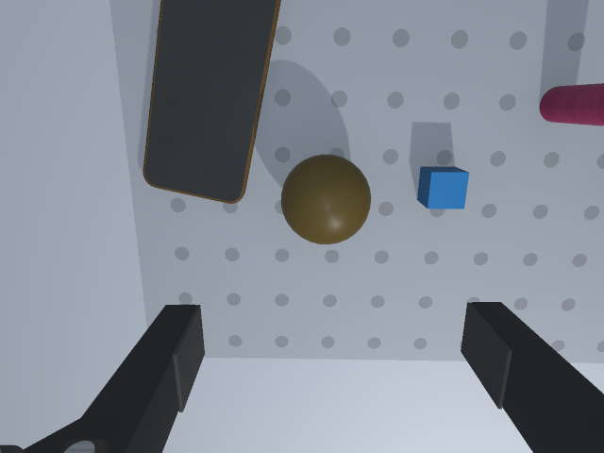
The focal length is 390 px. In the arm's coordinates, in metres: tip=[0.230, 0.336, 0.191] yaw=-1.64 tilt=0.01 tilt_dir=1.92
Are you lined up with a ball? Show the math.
Ball: pixel (326, 199)
Spot straight below the gripper: (317, 220)
Error right in the image ≈ 0.004 m
Error up in the image ≈ 0.012 m
Image right, in the arm's axes = (cos(yaw), sin(yaw)) = (cos(-1.64), sin(-1.64)) = (-0.069, -0.998)
Image up, in the arm's axes = (-sin(yaw), cos(yaw)) = (0.998, -0.069)
Move = error right · image right + error up · image up = 0.004 · (-0.069, -0.998) + 0.012 · (0.998, -0.069) = (0.012, -0.005) m
Target = tip + move = (0.230, 0.336) + (0.012, -0.005) = (0.242, 0.331) m
Distance to move = √(0.012² + (-0.005)²) = 0.013 m
Lined up (within 0.02 m)? 0.013 < 0.02, so yes
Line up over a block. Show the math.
Block: pixel (443, 187)
Spot straight below the gripper: (317, 220)
Error right in the image ≈ 0.081 m
Error up in the image ≈ 0.013 m
Image right, in the arm's axes = (cos(yaw), sin(yaw)) = (cos(-1.64), sin(-1.64)) = (-0.069, -0.998)
Image up, in the arm's axes = (-sin(yaw), cos(yaw)) = (0.998, -0.069)
Move = error right · image right + error up · image up = 0.081 · (-0.069, -0.998) + 0.013 · (0.998, -0.069) = (0.007, -0.082) m
Target = tip + move = (0.230, 0.336) + (0.007, -0.082) = (0.237, 0.254) m
Distance to move = √(0.007² + (-0.082)²) = 0.082 m
Lined up before the move (within 0.02 m)? 0.082 ≥ 0.02, so no
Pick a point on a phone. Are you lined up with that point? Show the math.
Phone: pixel (208, 94)
Spot straight below the gripper: (317, 220)
Error right in the image ≈ -0.068 m
Error up in the image ≈ 0.068 m
Image right, in the arm's axes = (cos(yaw), sin(yaw)) = (cos(-1.64), sin(-1.64)) = (-0.069, -0.998)
Image up, in the arm's axes = (-sin(yaw), cos(yaw)) = (0.998, -0.069)
Move = error right · image right + error up · image up = -0.068 · (-0.069, -0.998) + 0.068 · (0.998, -0.069) = (0.073, 0.063) m
Target = tip + move = (0.230, 0.336) + (0.073, 0.063) = (0.303, 0.399) m
Distance to move = √(0.073² + 0.063²) = 0.096 m
Lined up (within 0.02 m)? 0.096 ≥ 0.02, so no
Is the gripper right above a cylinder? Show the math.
Cylinder: pixel (574, 105)
Spot straight below the gripper: (317, 220)
Error right in the image ≈ 0.148 m
Error up in the image ≈ 0.062 m
Image right, in the arm's axes = (cos(yaw), sin(yaw)) = (cos(-1.64), sin(-1.64)) = (-0.069, -0.998)
Image up, in the arm's axes = (-sin(yaw), cos(yaw)) = (0.998, -0.069)
Move = error right · image right + error up · image up = 0.148 · (-0.069, -0.998) + 0.062 · (0.998, -0.069) = (0.052, -0.152) m
Target = tip + move = (0.230, 0.336) + (0.052, -0.152) = (0.282, 0.184) m
Distance to move = √(0.052² + (-0.152)²) = 0.161 m
Lined up (within 0.02 m)? 0.161 ≥ 0.02, so no
